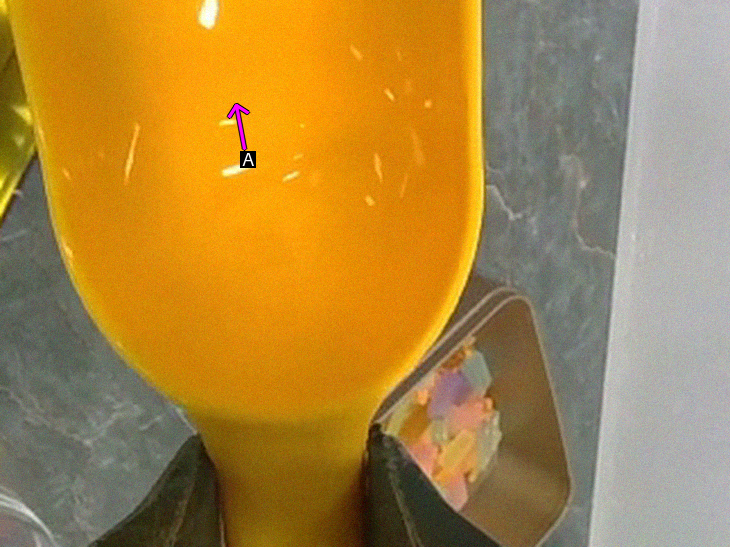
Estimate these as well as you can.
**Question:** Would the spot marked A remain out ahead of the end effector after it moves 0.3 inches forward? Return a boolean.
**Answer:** True

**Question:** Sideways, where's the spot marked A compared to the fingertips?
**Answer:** Left by 0.3 inches.

